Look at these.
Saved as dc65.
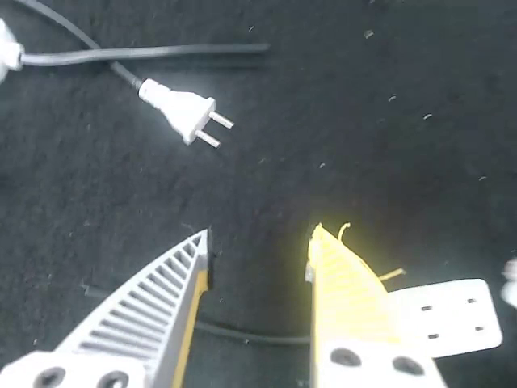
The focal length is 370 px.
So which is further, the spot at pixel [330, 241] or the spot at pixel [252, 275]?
the spot at pixel [252, 275]
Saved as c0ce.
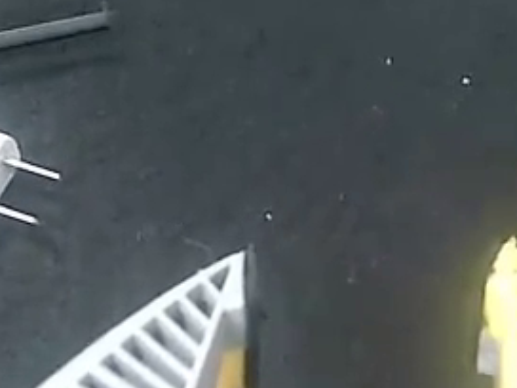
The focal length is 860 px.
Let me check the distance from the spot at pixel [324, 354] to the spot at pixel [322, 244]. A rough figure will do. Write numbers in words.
thirty-one millimetres
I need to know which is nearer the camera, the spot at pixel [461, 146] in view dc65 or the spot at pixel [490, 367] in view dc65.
the spot at pixel [490, 367] in view dc65
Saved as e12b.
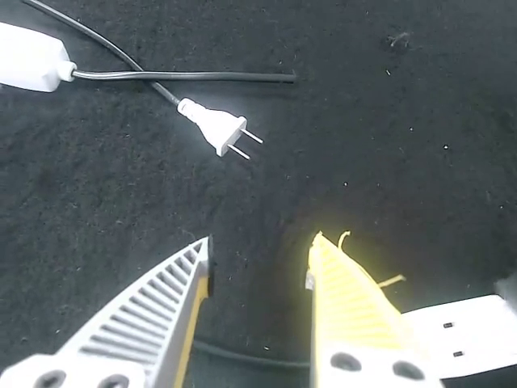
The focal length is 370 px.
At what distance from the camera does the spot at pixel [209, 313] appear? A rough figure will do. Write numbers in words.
one hundred seventy-nine millimetres
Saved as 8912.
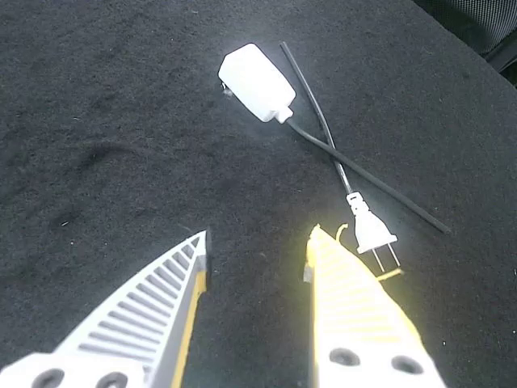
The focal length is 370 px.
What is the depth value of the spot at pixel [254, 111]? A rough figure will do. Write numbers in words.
two hundred fifty-nine millimetres
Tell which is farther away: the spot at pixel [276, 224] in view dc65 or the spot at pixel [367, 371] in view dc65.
the spot at pixel [276, 224] in view dc65
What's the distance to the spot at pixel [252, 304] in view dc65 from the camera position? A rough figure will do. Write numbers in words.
one hundred eighty-five millimetres
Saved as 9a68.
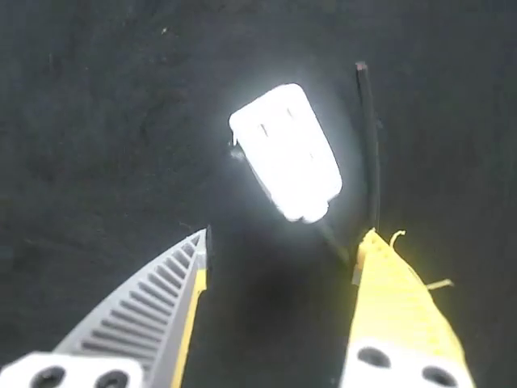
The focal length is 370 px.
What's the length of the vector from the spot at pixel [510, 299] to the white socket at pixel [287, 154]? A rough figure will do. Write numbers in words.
one hundred forty-eight millimetres
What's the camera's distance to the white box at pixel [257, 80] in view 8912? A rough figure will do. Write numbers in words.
two hundred forty-six millimetres
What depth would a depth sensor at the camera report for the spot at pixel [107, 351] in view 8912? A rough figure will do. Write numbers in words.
seventy-seven millimetres
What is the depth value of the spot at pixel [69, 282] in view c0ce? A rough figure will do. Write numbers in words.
two hundred twenty-eight millimetres
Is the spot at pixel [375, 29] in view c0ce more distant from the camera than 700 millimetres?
no
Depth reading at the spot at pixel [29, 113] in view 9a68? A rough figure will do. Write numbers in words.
one hundred forty millimetres
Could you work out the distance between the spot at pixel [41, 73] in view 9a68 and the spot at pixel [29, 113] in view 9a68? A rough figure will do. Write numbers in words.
sixteen millimetres
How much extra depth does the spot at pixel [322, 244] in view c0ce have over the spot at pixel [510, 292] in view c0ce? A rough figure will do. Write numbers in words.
one hundred thirteen millimetres
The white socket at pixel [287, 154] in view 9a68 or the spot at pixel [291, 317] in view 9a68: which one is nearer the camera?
the white socket at pixel [287, 154] in view 9a68
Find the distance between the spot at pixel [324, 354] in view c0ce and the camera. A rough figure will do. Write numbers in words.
two hundred fifteen millimetres
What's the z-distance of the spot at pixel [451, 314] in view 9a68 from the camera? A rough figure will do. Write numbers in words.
one hundred eighty-seven millimetres
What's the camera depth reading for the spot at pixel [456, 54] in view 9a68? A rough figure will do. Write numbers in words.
one hundred sixty-four millimetres
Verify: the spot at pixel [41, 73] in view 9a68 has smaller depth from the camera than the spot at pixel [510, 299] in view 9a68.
yes
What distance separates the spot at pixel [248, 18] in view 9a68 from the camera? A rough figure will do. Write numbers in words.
one hundred forty-seven millimetres
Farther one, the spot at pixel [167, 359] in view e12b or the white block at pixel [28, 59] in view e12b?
the white block at pixel [28, 59] in view e12b
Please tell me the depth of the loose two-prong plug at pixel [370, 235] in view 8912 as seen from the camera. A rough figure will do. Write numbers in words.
two hundred forty-three millimetres
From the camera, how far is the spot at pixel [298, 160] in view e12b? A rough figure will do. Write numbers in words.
two hundred twenty millimetres
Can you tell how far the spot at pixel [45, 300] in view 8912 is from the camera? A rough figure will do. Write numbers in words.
one hundred seventy-seven millimetres
